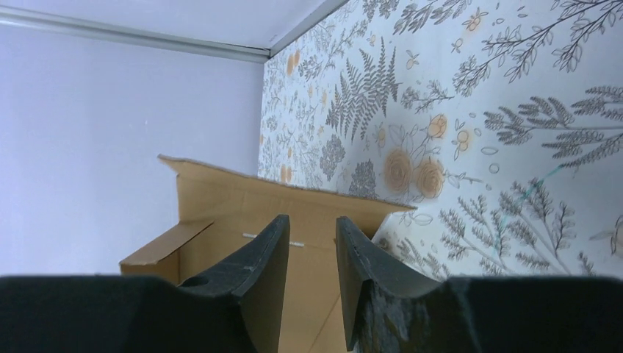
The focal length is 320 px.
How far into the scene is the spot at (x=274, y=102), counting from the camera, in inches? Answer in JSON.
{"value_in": 27.1}
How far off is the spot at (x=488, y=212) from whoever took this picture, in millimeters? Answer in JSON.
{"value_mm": 190}
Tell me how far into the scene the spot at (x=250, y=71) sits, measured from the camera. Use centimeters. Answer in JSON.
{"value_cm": 83.2}
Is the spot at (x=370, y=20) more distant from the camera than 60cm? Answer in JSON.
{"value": false}
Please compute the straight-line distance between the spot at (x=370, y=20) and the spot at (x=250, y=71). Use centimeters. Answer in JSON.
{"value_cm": 57.0}
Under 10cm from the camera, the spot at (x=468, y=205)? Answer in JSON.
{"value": false}
